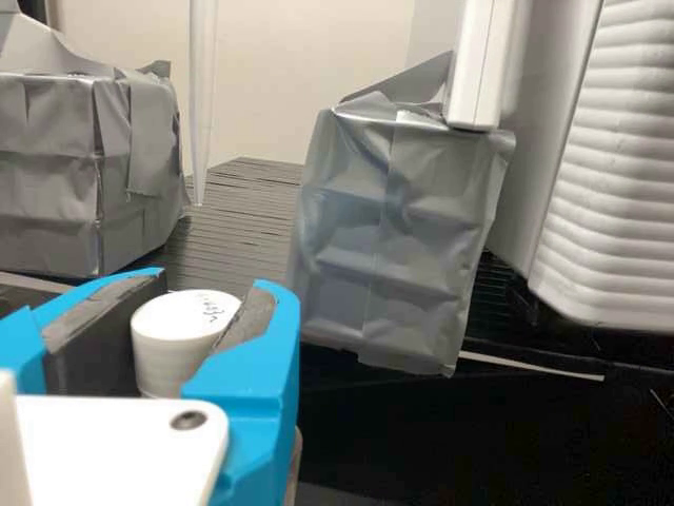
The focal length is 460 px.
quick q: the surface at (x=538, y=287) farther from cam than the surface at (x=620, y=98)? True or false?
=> true
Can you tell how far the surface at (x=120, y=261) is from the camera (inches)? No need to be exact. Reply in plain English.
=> 11 in, roughly.
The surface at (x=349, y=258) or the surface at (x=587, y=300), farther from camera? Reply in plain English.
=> It's the surface at (x=349, y=258).
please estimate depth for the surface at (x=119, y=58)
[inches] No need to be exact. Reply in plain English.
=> 35 in, roughly.
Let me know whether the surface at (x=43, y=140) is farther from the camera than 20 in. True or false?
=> false
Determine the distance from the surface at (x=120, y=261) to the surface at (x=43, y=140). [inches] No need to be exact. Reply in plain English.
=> The distance is about 3 in.
